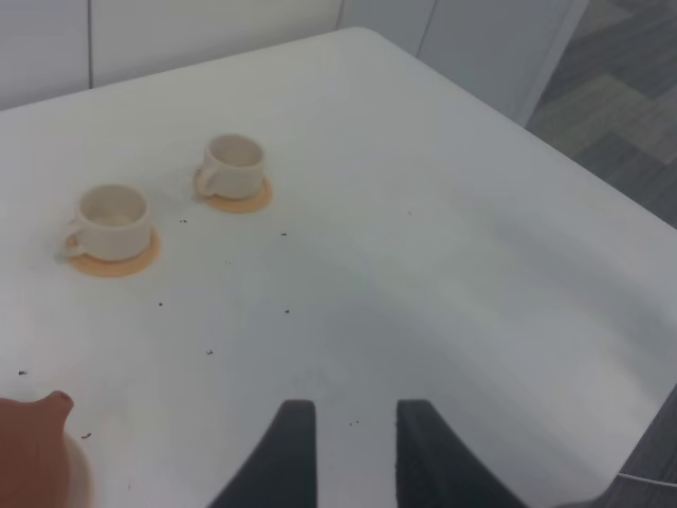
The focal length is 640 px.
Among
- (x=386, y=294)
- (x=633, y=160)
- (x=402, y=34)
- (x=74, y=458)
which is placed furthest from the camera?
(x=633, y=160)

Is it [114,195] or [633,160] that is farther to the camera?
[633,160]

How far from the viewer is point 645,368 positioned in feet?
1.836

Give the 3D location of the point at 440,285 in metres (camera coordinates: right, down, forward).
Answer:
(0.086, 0.024, 0.574)

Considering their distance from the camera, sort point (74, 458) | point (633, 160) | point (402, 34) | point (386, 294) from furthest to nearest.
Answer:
point (633, 160) → point (402, 34) → point (386, 294) → point (74, 458)

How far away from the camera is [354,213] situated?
2.008 feet

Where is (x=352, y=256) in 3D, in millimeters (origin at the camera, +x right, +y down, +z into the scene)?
(8, -2, 574)

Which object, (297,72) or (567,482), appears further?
(297,72)

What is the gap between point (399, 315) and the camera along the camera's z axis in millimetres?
540

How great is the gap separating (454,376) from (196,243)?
23.9cm

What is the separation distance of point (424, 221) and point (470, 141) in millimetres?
161

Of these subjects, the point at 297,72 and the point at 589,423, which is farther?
the point at 297,72

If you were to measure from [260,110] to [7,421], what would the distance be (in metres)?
0.419

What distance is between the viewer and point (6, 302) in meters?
0.464

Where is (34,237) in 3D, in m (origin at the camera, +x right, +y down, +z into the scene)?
(-0.242, -0.016, 0.506)

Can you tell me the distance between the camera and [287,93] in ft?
2.347

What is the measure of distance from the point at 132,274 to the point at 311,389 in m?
0.168

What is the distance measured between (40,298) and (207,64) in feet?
1.157

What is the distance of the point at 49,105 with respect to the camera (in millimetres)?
611

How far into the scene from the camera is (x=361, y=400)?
47.8 centimetres

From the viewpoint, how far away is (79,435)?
413 mm

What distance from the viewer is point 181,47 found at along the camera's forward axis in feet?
2.364

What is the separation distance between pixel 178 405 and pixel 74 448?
0.226 feet
